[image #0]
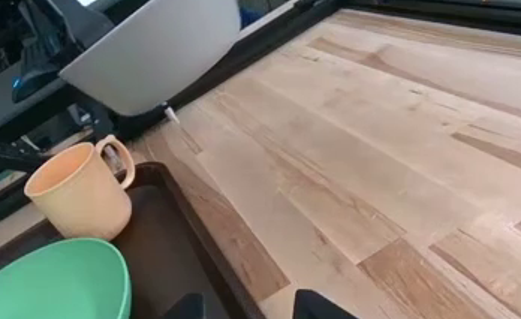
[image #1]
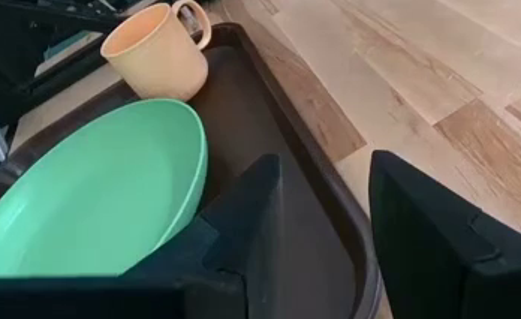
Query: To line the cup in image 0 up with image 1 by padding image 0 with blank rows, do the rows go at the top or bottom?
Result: bottom
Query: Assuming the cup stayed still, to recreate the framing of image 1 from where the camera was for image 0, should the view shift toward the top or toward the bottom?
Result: toward the bottom
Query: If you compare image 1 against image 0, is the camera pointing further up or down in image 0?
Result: up
